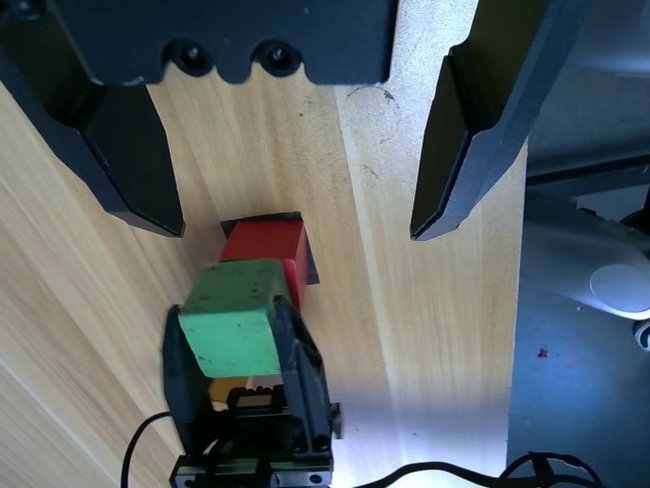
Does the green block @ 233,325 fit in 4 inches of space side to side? Yes
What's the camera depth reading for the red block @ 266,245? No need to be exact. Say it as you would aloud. Eight inches
